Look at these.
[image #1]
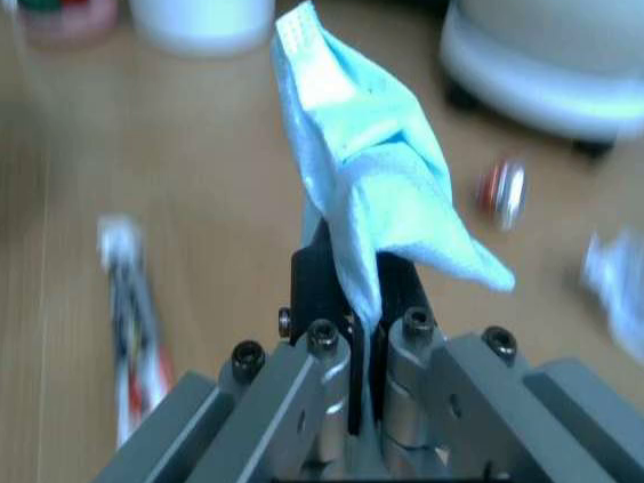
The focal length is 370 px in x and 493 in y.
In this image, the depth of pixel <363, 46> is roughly 34 inches.
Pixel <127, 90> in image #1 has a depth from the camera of 26 inches.
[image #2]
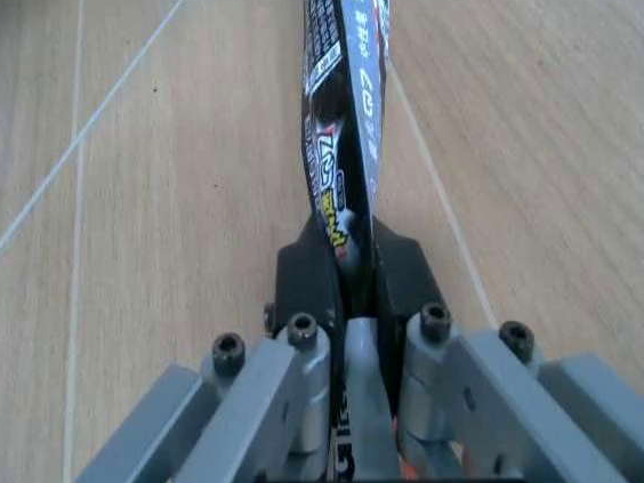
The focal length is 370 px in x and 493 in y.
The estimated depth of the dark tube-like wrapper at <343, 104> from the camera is 5 inches.
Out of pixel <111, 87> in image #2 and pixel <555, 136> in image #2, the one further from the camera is pixel <111, 87> in image #2.
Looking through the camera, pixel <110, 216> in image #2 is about 6 inches away.
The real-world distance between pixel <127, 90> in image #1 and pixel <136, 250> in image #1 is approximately 14 inches.
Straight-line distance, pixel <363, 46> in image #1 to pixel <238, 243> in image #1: 22 inches.
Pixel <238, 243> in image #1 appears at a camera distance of 19 inches.
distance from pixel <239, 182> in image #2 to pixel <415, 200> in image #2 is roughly 3 inches
